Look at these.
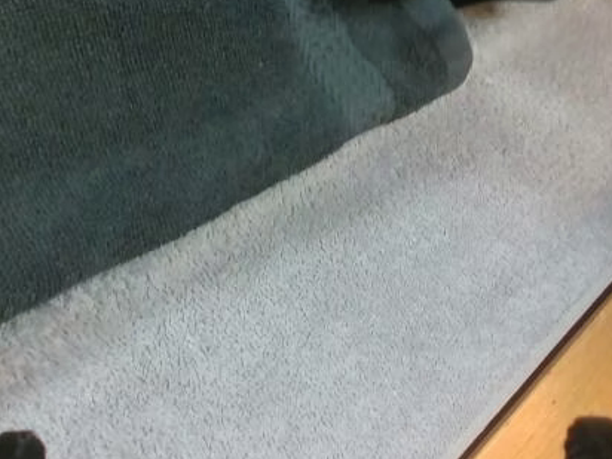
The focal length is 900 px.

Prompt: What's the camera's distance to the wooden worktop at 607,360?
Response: 450 millimeters

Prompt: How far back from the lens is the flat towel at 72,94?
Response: 314 millimeters

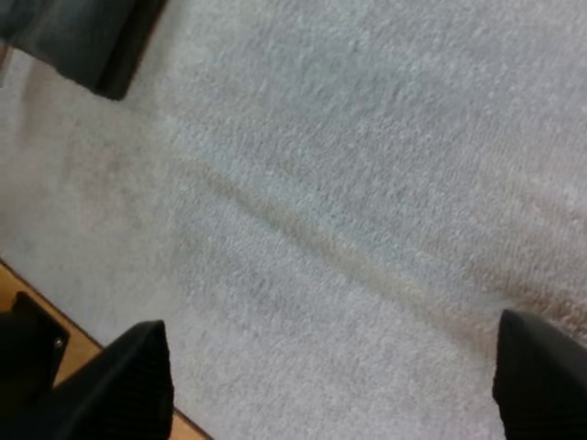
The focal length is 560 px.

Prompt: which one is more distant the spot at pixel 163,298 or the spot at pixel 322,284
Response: The spot at pixel 163,298

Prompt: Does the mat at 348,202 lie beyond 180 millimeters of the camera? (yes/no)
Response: Yes

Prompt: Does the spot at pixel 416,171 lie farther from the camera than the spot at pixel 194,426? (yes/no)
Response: No

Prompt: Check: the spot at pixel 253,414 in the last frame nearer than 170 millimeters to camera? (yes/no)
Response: No

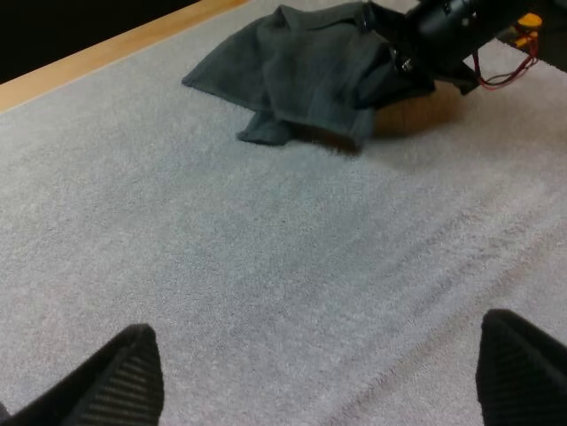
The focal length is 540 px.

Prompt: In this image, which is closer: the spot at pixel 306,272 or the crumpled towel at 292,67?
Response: The spot at pixel 306,272

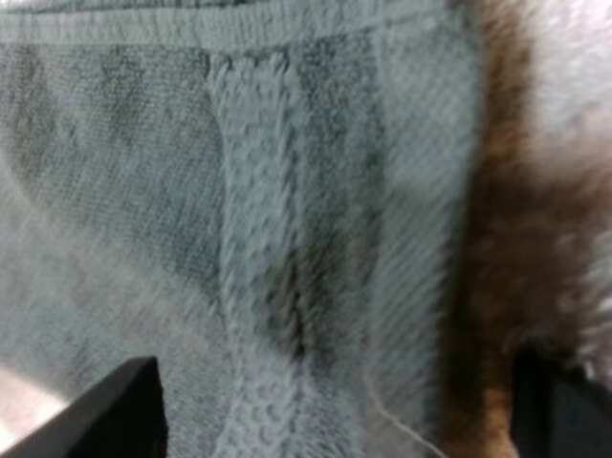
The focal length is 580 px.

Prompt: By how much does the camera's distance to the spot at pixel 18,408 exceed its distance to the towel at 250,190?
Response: 177 millimeters

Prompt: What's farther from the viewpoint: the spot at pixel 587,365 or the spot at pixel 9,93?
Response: The spot at pixel 9,93

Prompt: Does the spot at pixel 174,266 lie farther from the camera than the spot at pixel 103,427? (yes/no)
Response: Yes

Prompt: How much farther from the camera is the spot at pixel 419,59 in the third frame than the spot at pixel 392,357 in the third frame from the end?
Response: 182 millimeters

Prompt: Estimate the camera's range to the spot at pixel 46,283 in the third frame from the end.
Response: 462 millimeters

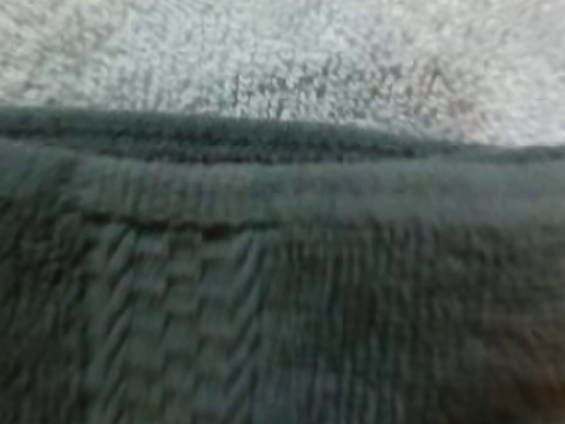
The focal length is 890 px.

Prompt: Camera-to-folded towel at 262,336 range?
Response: 122 millimeters

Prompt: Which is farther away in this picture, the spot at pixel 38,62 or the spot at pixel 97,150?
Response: The spot at pixel 38,62

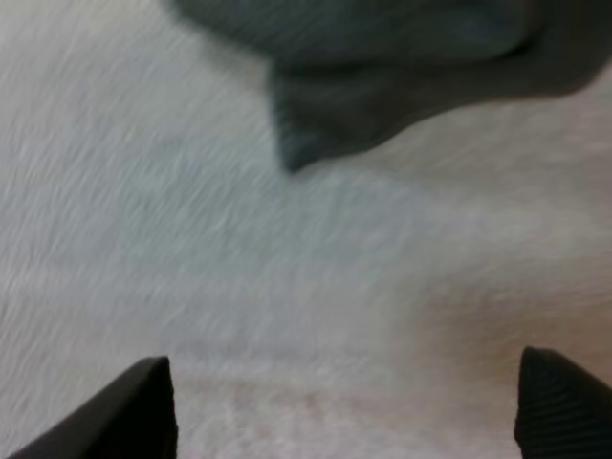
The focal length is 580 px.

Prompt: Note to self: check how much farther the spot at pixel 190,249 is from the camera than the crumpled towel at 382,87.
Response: 54 millimeters

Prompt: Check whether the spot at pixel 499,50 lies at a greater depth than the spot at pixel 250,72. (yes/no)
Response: No

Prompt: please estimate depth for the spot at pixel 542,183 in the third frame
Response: 529 millimeters

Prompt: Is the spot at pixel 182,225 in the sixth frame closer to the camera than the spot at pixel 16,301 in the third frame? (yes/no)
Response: Yes

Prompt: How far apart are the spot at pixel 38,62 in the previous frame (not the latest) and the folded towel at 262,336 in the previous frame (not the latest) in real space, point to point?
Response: 64 millimeters

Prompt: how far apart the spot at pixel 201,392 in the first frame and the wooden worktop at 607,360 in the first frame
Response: 223 millimeters

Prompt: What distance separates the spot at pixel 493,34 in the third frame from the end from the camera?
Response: 99 millimeters

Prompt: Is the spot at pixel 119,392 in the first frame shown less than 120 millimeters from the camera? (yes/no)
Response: No

